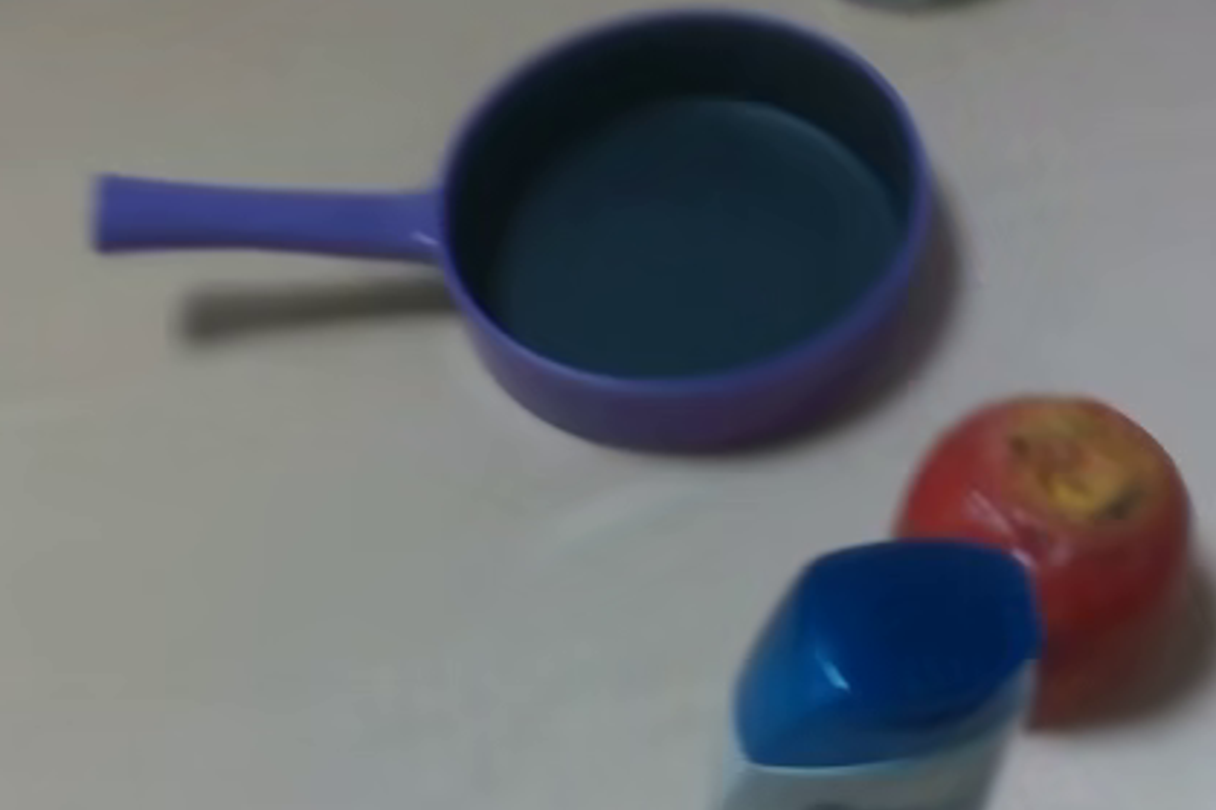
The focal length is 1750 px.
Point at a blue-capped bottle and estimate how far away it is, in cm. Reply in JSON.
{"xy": [889, 672], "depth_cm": 28.5}
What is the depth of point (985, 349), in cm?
50.4
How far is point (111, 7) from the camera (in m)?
0.598
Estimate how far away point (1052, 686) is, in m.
0.422
